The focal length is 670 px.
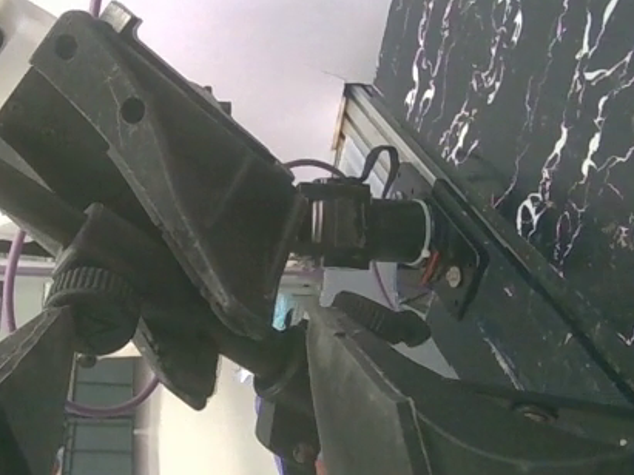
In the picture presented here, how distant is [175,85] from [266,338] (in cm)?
9.3

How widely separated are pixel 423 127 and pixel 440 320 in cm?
20.0

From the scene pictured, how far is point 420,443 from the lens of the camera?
7.8cm

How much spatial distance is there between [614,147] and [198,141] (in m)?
0.332

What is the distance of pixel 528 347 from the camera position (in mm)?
533

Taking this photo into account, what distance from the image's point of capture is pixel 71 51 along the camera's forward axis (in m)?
0.206

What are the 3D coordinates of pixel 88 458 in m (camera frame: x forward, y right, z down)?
(2.664, -0.945, 0.922)

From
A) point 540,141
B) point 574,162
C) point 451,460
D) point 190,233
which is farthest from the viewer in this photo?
point 540,141

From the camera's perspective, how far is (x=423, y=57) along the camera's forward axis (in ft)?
2.382

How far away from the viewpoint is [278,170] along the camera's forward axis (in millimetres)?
227

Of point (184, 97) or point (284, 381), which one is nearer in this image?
point (284, 381)

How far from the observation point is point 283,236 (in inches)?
8.34

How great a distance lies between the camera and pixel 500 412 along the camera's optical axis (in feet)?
0.289

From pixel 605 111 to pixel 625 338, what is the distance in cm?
14.5

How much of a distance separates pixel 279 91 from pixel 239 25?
10.8 cm

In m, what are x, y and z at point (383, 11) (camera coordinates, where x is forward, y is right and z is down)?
(0.888, 0.082, -0.292)

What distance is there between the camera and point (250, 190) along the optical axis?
21.6cm

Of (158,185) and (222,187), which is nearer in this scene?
(158,185)

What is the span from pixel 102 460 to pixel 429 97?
2448 mm

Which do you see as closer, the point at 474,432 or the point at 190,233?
the point at 474,432

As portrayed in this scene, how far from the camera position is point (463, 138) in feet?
2.096

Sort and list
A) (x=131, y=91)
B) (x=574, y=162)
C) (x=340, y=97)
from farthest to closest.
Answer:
(x=340, y=97) > (x=574, y=162) > (x=131, y=91)

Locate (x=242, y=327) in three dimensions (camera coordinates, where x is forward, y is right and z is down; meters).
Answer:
(0.160, -0.018, 0.022)
